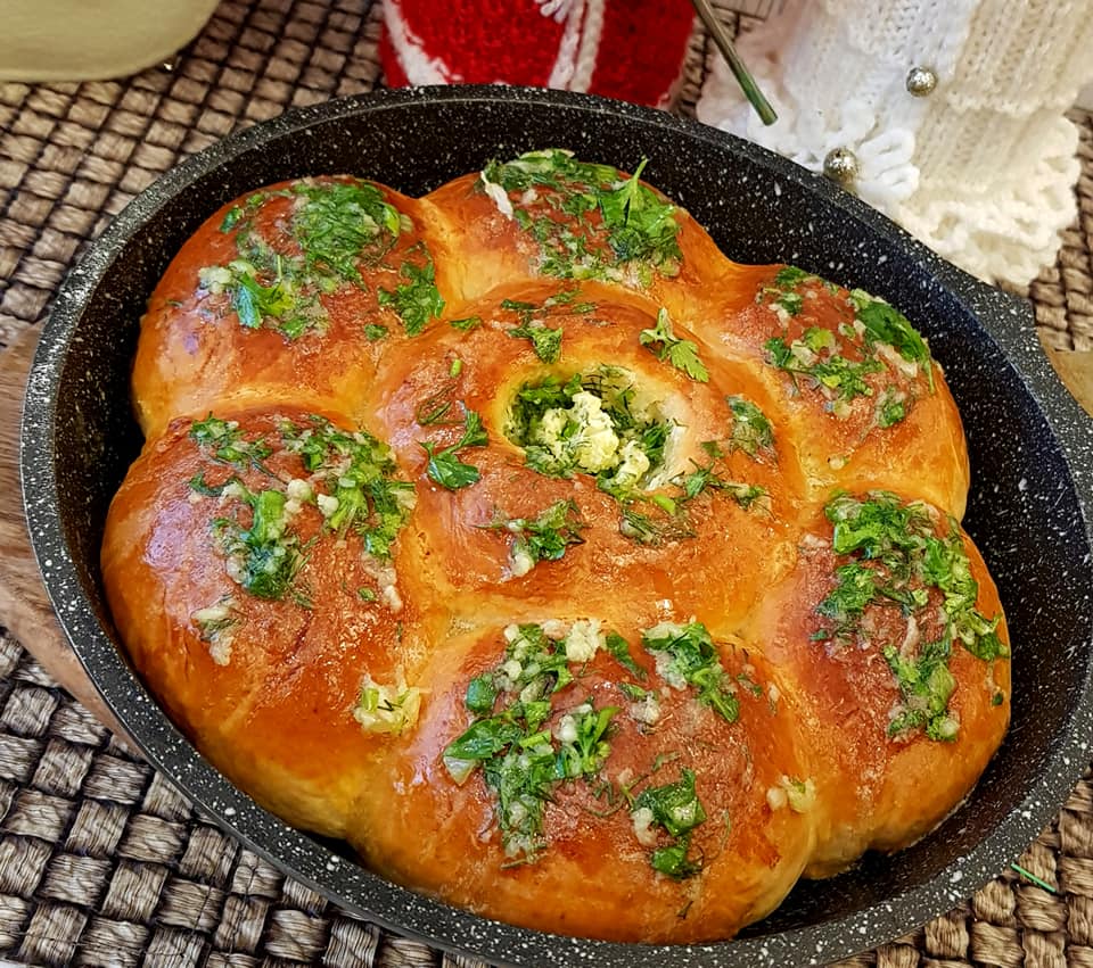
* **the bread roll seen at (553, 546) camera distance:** 40.4 cm
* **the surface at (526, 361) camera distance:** 43.5 cm
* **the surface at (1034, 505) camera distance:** 47.1 cm
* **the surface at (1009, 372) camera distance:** 48.1 cm
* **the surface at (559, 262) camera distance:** 46.8 cm
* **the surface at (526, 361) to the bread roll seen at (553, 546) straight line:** 5.7 cm
